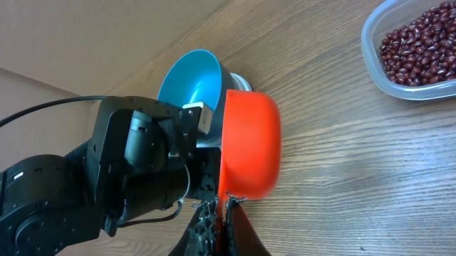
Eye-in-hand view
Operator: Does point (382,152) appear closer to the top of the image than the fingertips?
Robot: Yes.
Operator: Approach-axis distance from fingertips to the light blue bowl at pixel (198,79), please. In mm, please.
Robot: 380
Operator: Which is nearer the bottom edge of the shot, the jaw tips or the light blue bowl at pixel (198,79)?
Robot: The jaw tips.
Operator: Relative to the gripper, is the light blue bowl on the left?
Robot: Yes.
